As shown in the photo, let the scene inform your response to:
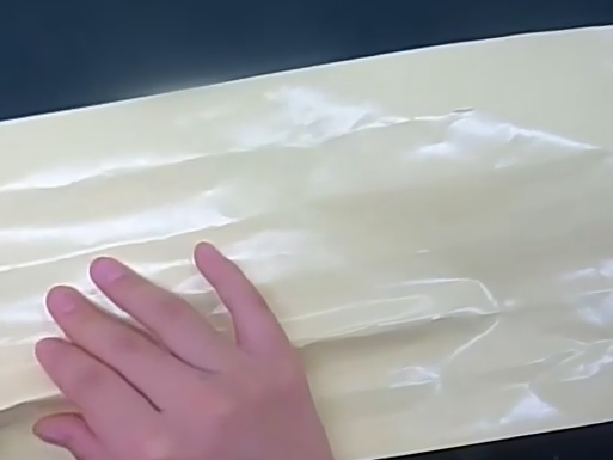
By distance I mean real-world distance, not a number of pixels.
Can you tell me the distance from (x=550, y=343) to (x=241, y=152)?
5.89 inches

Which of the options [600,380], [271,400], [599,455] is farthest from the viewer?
[599,455]

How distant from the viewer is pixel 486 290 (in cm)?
27.6

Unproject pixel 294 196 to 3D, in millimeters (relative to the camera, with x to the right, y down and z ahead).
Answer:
(-4, -13, 275)

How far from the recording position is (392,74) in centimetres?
27.0

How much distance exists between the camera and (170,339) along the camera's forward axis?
0.803ft

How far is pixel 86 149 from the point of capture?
275mm

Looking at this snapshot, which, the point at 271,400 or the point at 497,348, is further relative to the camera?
the point at 497,348

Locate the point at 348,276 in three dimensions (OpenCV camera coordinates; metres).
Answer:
(0.018, 0.019, 0.276)

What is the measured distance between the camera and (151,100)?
276 millimetres

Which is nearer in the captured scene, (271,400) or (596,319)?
(271,400)

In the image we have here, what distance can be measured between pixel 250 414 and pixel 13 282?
109 mm

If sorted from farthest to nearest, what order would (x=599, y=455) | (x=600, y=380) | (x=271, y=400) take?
(x=599, y=455)
(x=600, y=380)
(x=271, y=400)

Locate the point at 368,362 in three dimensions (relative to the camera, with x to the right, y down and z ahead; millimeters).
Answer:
(26, 55, 271)

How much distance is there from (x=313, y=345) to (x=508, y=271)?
0.09 m

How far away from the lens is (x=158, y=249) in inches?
11.01

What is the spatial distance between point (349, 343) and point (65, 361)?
0.10 metres

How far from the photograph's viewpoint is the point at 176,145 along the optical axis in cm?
27.6

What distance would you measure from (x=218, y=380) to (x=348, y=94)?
122 millimetres

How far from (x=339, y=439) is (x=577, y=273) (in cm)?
12.1

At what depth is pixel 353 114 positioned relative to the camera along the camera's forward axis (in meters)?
0.27

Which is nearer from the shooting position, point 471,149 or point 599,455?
point 471,149

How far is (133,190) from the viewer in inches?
10.87
